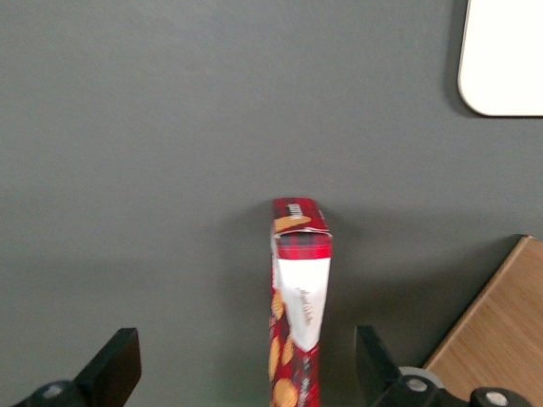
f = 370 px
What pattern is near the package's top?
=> Tartan plaid
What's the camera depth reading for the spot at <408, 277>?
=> 388 mm
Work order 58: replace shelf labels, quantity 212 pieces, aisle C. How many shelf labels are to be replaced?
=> 212 pieces
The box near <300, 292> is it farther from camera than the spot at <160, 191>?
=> no
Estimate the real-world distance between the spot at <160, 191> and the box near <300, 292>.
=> 179 mm
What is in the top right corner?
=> A white object with a rounded corner
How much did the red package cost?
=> Can't tell from the photo
